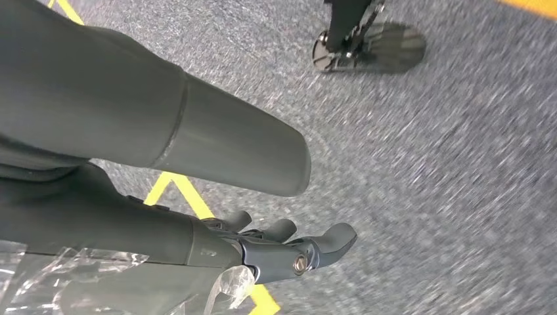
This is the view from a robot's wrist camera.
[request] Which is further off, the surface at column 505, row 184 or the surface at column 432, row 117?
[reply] The surface at column 432, row 117.
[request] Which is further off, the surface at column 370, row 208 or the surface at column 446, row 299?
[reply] The surface at column 370, row 208.
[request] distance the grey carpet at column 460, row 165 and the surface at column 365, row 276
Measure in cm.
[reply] 12.8 centimeters.
